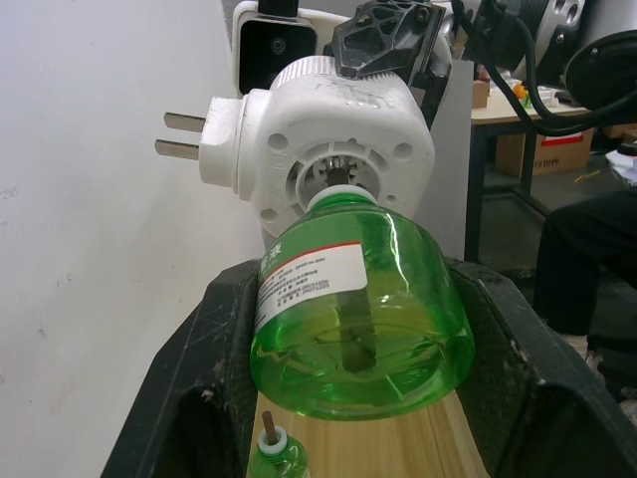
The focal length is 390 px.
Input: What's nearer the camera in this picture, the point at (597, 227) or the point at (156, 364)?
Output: the point at (156, 364)
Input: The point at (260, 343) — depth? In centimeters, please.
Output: 6.8 centimeters
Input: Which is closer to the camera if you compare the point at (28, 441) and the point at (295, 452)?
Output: the point at (28, 441)
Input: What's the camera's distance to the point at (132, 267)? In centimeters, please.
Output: 32.0 centimeters
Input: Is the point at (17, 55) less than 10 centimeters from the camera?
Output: no
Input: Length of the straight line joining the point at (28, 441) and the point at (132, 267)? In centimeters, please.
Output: 14.2 centimeters
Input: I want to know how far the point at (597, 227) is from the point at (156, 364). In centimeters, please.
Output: 107.3 centimeters
